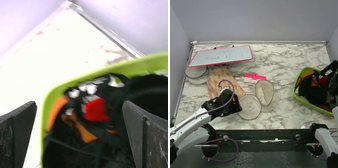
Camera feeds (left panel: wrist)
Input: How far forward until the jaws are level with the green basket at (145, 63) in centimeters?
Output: 17.4 cm from the fingertips.
